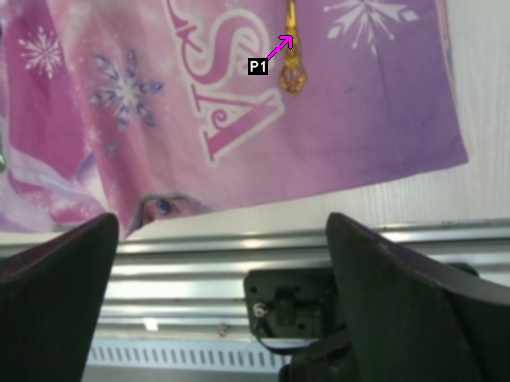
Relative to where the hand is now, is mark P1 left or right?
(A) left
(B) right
B
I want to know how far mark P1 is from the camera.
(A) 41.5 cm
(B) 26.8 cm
B
